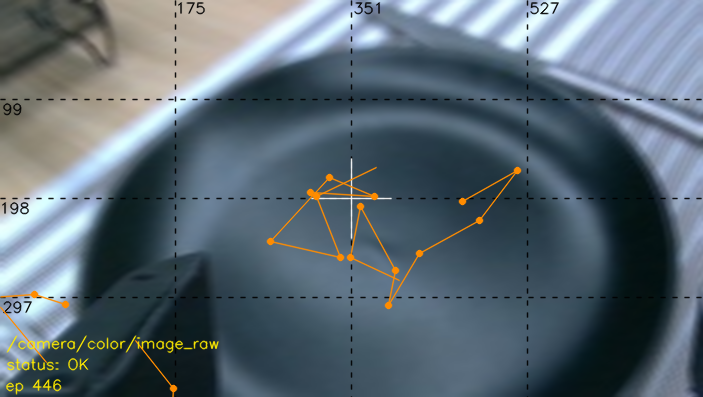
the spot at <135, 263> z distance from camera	24 centimeters
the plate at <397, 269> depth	24 centimeters
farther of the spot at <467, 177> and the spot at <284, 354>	The spot at <467, 177>
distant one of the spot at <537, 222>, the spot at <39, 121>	The spot at <39, 121>
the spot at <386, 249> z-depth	25 centimeters
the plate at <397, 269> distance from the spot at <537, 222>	6 centimeters
